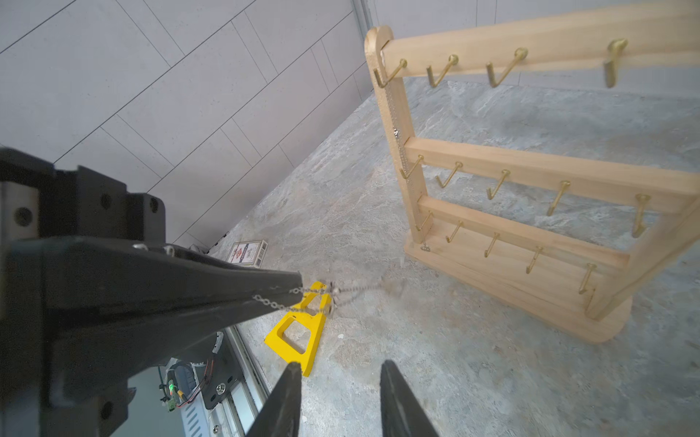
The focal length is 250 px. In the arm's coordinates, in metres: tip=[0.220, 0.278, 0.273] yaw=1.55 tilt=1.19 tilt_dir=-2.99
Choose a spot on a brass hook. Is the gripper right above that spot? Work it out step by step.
Brass hook: at (453, 59)
Where the gripper would land: (430, 425)
Error right in the image ~ 0.089 m
Error up in the image ~ 0.173 m
Image right, in the arm's axes = (cos(yaw), sin(yaw)) = (cos(1.55), sin(1.55)) = (0.021, 1.000)
Image up, in the arm's axes = (-sin(yaw), cos(yaw)) = (-1.000, 0.021)
Move = error right * image right + error up * image up = 0.089 * (0.021, 1.000) + 0.173 * (-1.000, 0.021) = (-0.171, 0.093) m
New position = tip + move = (0.220, 0.278) + (-0.171, 0.093) = (0.049, 0.371) m
Length of the move = sqrt((-0.171)**2 + 0.093**2) = 0.195 m
Lined up (within 0.02 m)? 0.195 >= 0.02, so no
